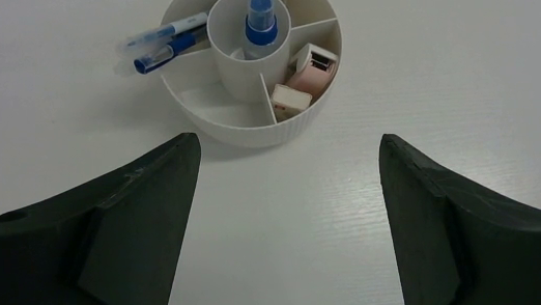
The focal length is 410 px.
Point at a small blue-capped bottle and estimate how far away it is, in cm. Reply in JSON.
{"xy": [260, 38], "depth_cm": 28.8}
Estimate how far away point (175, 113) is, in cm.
38.6
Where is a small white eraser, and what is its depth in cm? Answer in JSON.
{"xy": [290, 102], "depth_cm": 31.7}
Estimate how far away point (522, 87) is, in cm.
42.2
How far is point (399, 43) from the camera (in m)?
0.431
